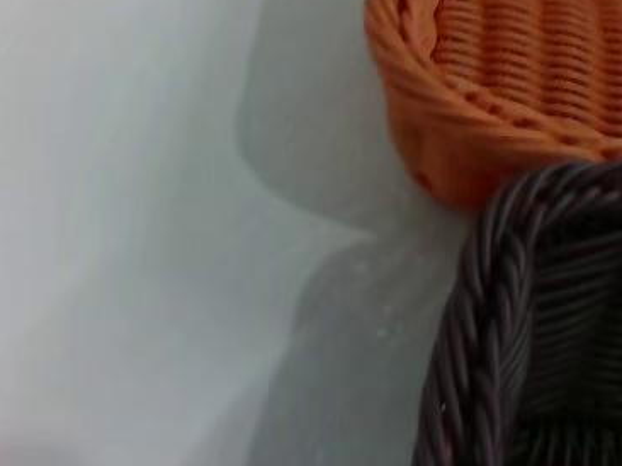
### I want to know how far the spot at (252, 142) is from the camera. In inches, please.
It's roughly 15.0 in from the lens.

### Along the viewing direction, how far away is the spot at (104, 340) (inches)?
It's about 13.1 in away.

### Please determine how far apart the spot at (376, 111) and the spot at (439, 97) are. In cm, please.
About 11.6 cm, straight-line.

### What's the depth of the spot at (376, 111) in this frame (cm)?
Roughly 39.6 cm.

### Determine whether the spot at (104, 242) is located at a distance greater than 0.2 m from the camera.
Yes

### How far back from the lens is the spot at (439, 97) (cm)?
The camera is 28.2 cm from the spot at (439, 97).

